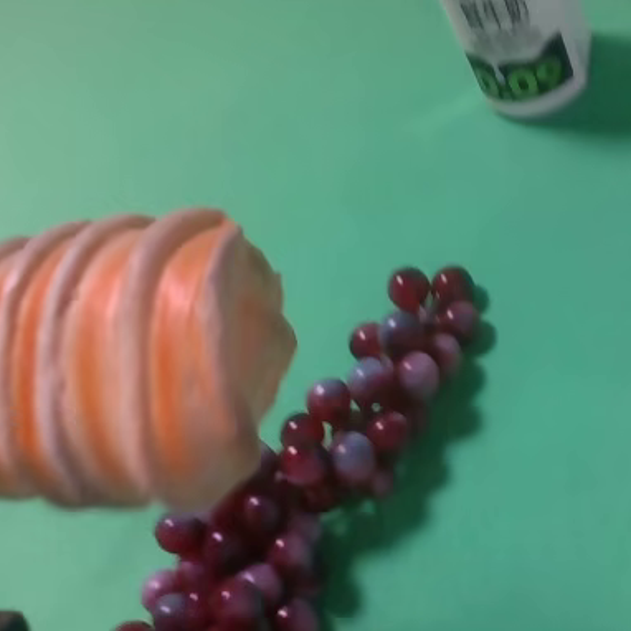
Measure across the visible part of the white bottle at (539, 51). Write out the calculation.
True size ≈ 6.1 cm
Endpoints: (463, 51), (588, 51)
Apparent size = 588 − 463 = 125 px
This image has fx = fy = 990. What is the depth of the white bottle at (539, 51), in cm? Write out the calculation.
Distance = focal length × true size / apparent size = 990 × 6.1 / 125 = 48.3 cm
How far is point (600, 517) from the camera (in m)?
0.375
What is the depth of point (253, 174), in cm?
56.9
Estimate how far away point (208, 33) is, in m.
0.656
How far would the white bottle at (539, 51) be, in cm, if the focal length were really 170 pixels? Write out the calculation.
Distance = focal length × true size / apparent size = 170 × 6.1 / 125 = 8.3 cm
